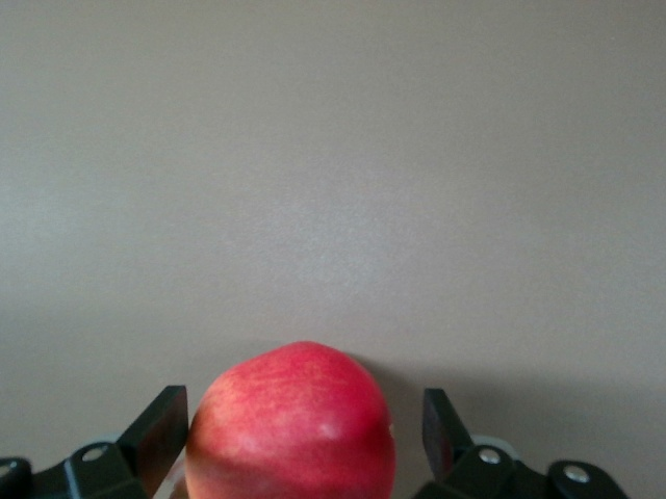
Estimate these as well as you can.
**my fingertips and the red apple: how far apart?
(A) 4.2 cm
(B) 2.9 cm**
(B)

